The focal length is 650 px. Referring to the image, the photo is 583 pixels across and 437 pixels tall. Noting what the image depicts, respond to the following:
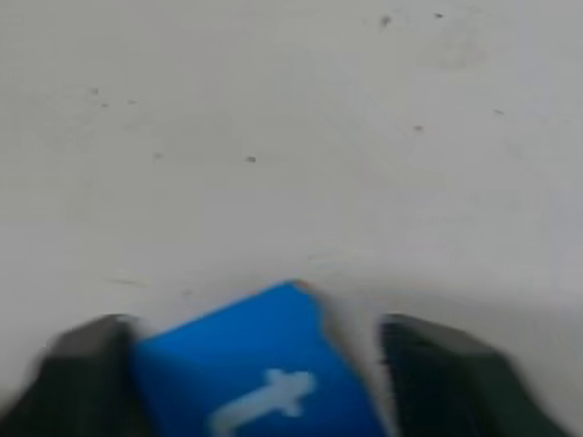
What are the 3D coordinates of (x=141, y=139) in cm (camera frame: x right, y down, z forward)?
(-2.5, -1.3, 10.7)

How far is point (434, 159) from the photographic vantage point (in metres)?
0.12

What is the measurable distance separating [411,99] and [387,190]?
2.0 cm

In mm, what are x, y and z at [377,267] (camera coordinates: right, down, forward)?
(14, 8, 109)

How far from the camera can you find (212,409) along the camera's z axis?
0.09m

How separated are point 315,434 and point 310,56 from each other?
6.7cm

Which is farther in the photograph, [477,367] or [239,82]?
[239,82]

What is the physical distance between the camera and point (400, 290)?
0.356ft

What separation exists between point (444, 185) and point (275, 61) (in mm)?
37

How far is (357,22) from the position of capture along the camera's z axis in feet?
0.42

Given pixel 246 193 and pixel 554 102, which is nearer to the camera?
pixel 246 193

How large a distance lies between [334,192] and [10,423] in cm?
6.4

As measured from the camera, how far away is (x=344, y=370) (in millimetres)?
94

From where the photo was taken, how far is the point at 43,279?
9.5cm

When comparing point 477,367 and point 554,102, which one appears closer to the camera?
point 477,367

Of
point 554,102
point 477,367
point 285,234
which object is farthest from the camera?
point 554,102

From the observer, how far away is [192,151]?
10.8 centimetres

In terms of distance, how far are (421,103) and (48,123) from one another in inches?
2.61

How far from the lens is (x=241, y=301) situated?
0.312ft

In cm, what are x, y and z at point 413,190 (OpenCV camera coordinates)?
(2.1, -0.5, 11.6)

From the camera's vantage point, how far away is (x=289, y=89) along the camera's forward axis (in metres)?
0.12

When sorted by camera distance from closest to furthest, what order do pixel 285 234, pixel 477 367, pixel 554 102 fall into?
pixel 477 367 → pixel 285 234 → pixel 554 102
